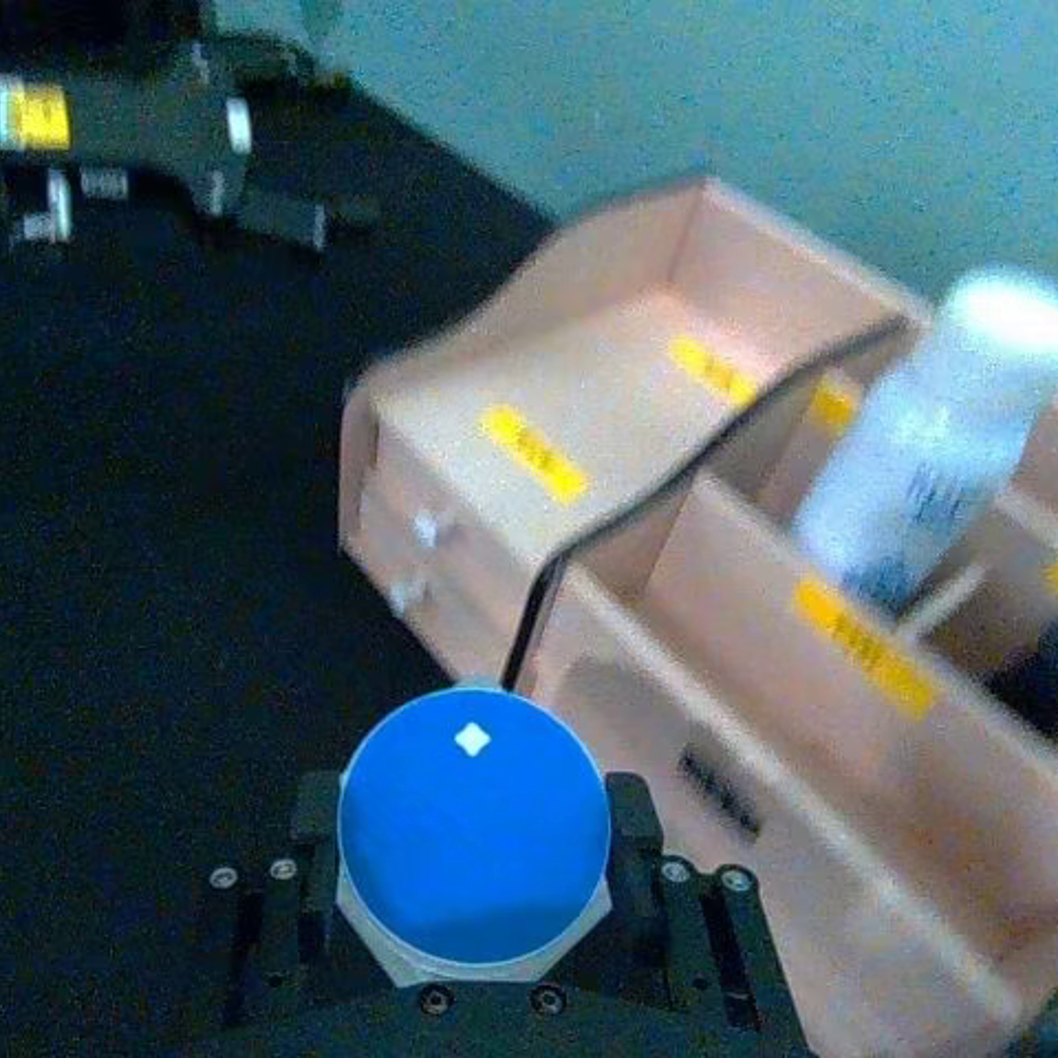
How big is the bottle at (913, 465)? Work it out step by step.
Real span: about 9.8 cm
Edge pixels: (829, 572), (1056, 287)
Apparent span = sqrt((1056 - 829)^2 + (572 - 287)^2) = 364 px
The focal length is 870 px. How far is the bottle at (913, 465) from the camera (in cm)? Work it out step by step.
Distance from the camera = focal length * real span / apparent span = 870 * 9.8 / 364 = 23.4 cm
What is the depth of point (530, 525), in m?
0.30
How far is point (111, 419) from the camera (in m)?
0.43
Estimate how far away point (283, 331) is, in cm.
49.8
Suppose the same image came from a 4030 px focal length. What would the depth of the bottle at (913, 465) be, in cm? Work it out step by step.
Distance from the camera = focal length * real span / apparent span = 4030 * 9.8 / 364 = 108.5 cm
